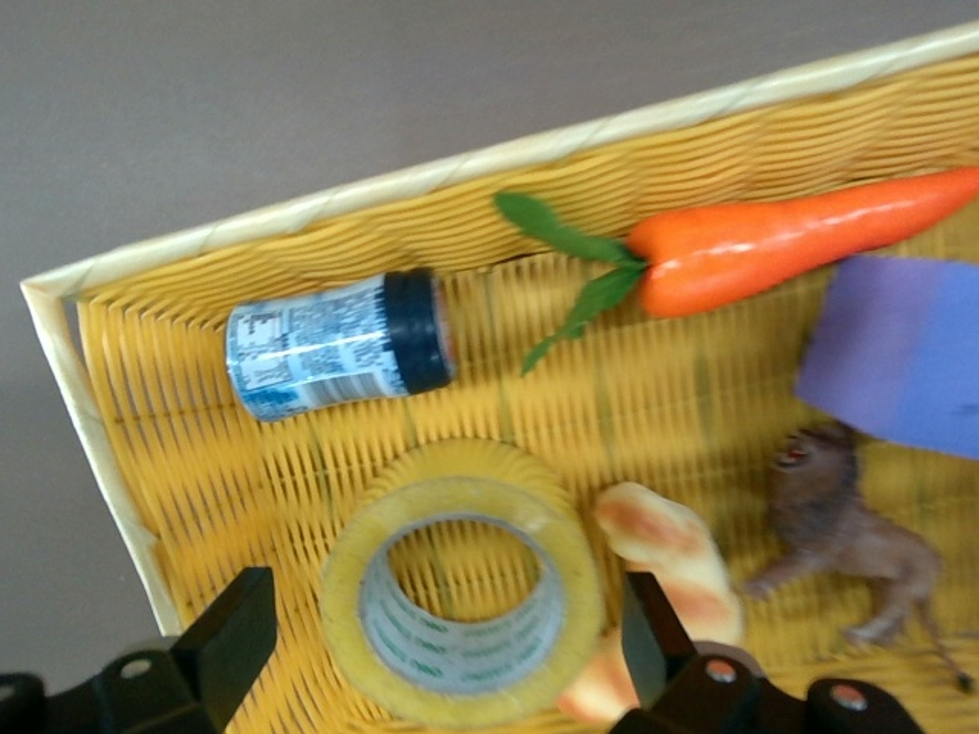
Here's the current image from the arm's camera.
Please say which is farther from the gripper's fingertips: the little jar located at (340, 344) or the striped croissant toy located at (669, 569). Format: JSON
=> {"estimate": "striped croissant toy"}
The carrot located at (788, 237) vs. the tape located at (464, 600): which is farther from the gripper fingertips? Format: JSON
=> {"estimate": "carrot"}
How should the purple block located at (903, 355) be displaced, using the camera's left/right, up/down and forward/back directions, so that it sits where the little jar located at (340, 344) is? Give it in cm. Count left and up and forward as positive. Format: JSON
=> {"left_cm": 19.3, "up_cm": 0.4, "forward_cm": 1.7}
